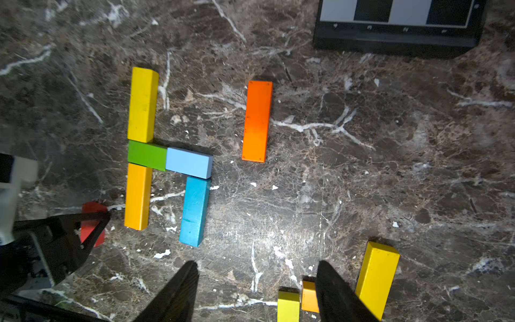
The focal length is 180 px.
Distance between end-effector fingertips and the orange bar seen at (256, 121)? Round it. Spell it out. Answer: sixteen centimetres
